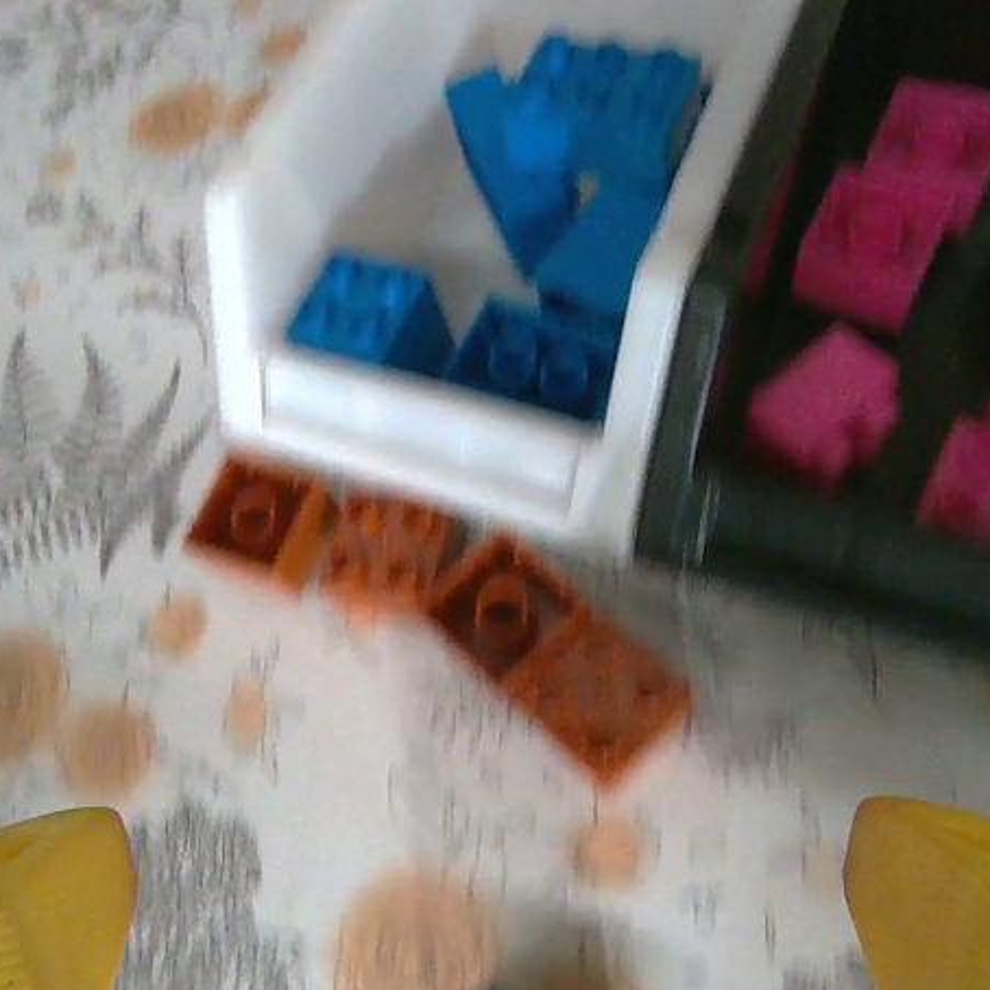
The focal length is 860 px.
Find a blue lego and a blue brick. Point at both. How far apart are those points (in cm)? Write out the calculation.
Blue lego: pixel (533, 206), depth ≈ 24.7 cm
Blue brick: pixel (369, 310), depth ≈ 22.9 cm
Gap across the image ≈ 5.7 cm
Depth gap = 24.7 - 22.9 = 1.8 cm
Distance = √(gap across the image² + depth gap²) = √(5.7² + 1.8²) = 6.0 cm
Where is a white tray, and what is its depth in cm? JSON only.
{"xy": [349, 162], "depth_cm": 24.4}
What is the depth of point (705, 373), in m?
0.175
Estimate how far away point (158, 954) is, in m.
0.216
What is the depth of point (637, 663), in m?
0.200
